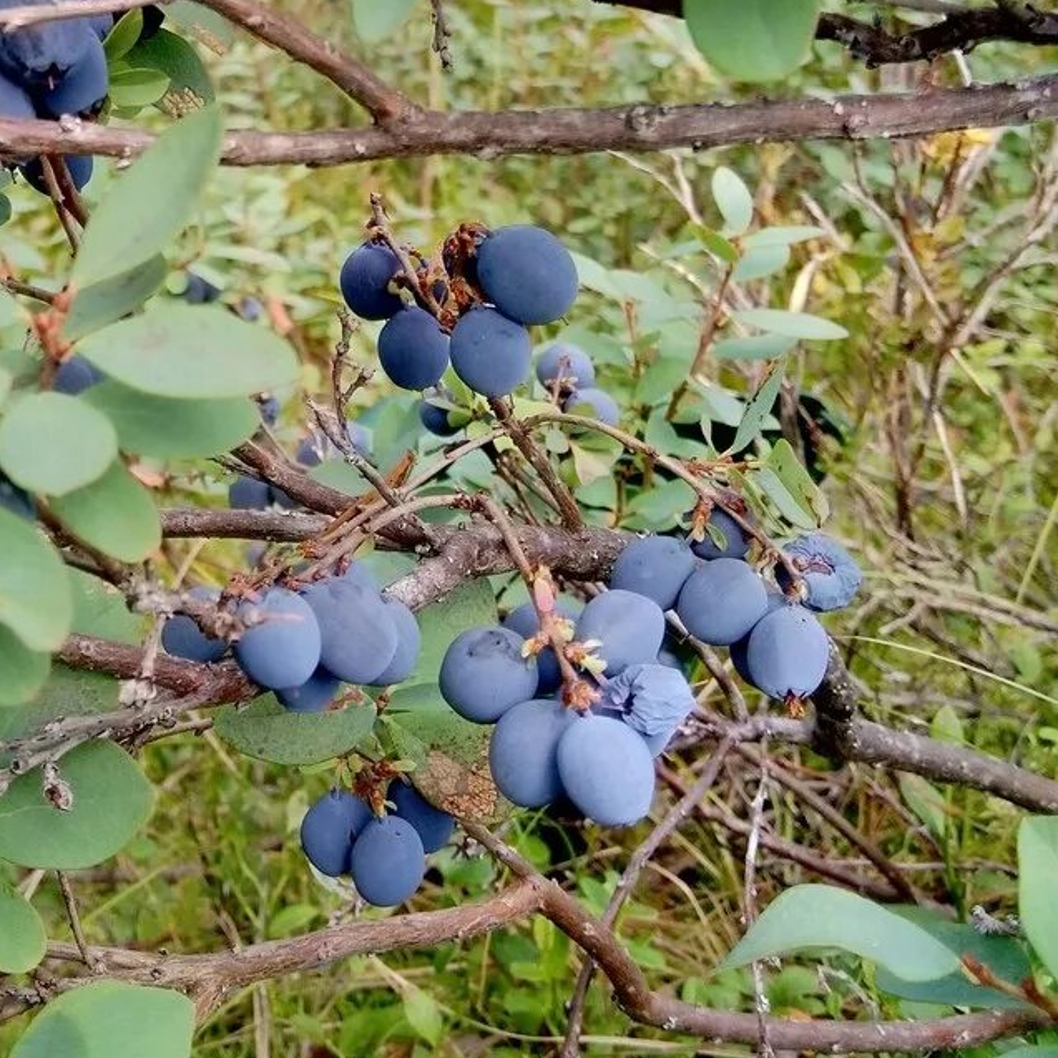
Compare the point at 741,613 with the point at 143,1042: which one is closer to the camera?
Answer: the point at 143,1042
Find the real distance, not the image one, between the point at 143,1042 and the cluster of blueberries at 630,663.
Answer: 0.055 m
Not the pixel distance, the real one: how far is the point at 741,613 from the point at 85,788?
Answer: 0.065 m
